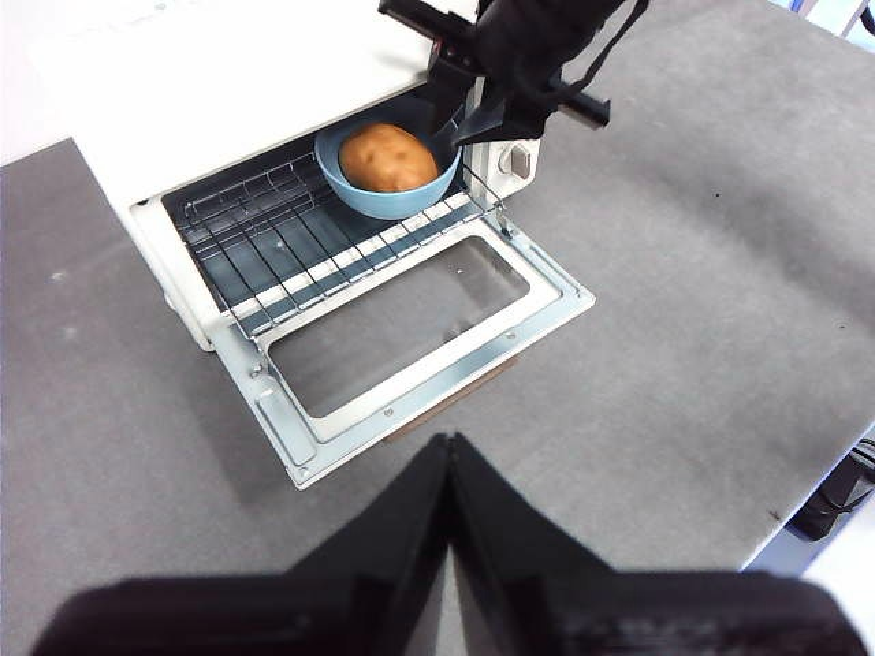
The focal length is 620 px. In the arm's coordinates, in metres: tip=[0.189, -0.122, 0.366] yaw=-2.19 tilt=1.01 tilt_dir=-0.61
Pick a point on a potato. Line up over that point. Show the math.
Potato: at (387, 156)
Where the gripper would land: below the image
Offset right in the image ~ -0.055 m
Offset up in the image ~ 0.376 m
Image right, in the arm's axes = (cos(yaw), sin(yaw)) = (cos(-2.19), sin(-2.19)) = (-0.580, -0.814)
Image up, in the arm's axes = (-sin(yaw), cos(yaw)) = (0.814, -0.580)
Move = offset right * image right + offset up * image up = -0.055 * (-0.580, -0.814) + 0.376 * (0.814, -0.580) = (0.338, -0.173) m
New position = tip + move = (0.189, -0.122) + (0.338, -0.173) = (0.527, -0.295) m
Length of the move = sqrt(0.338**2 + (-0.173)**2) = 0.380 m
Already lined up (within 0.02 m)? 0.380 >= 0.02, so no
